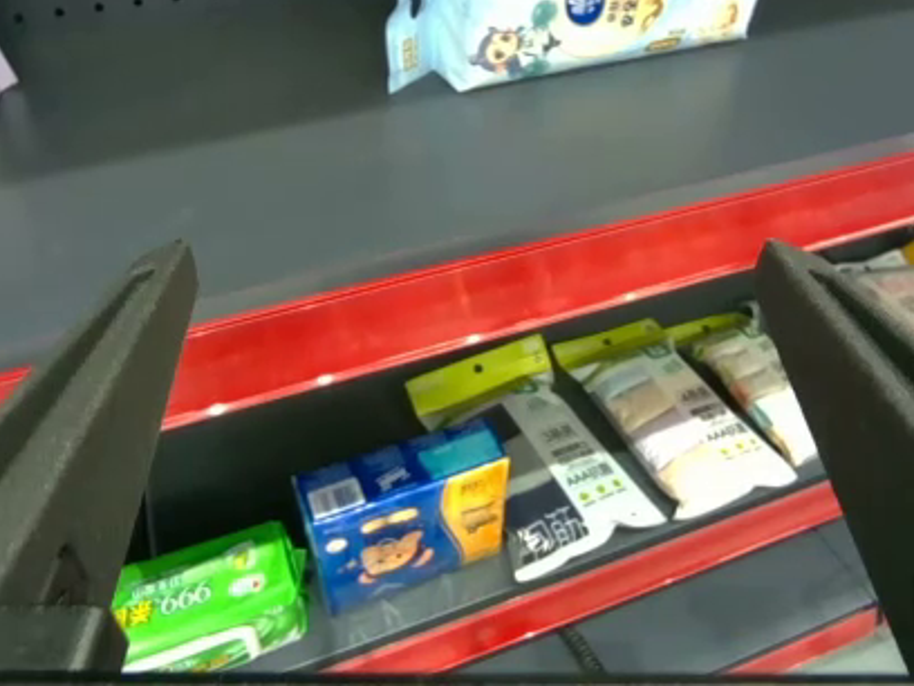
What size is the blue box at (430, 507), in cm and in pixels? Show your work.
Real size ≈ 15.7 cm
Edge pixels: (313, 545), (505, 484)
Size in pixels = √((505 - 313)² + (545 - 484)²) = 201 px
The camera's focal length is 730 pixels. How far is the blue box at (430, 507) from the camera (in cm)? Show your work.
Distance from the camera = focal length · real size / size in pixels = 730 · 15.7 / 201 = 57.0 cm
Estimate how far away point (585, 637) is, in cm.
98.4
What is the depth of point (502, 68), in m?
0.422
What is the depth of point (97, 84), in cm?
44.4
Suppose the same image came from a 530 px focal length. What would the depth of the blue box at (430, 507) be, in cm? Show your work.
Distance from the camera = focal length · real size / size in pixels = 530 · 15.7 / 201 = 41.4 cm
